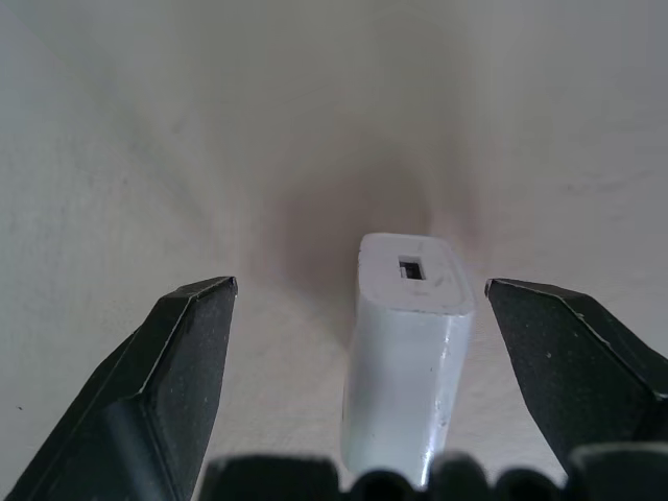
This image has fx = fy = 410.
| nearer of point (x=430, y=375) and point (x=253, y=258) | Point (x=430, y=375). |
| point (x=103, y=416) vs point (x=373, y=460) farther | Point (x=373, y=460). |
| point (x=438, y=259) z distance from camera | 0.092 metres. |
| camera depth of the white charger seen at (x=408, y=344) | 0.078 metres. |
